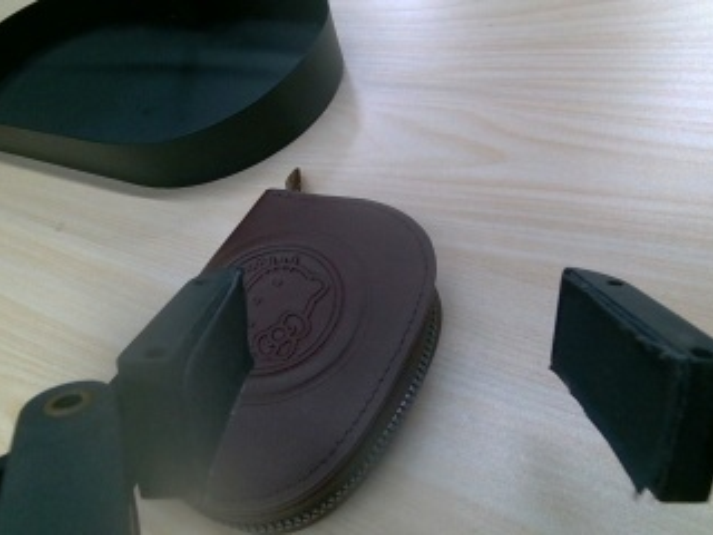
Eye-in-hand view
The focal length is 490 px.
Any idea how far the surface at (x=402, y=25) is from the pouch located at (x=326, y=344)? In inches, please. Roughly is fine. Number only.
9
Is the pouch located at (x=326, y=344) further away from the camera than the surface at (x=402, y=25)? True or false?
false
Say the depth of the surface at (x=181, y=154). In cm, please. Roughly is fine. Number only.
22
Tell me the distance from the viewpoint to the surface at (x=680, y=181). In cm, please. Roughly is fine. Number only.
18
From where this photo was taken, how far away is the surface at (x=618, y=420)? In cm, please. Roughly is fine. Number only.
8
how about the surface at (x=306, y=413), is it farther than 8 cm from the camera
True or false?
true
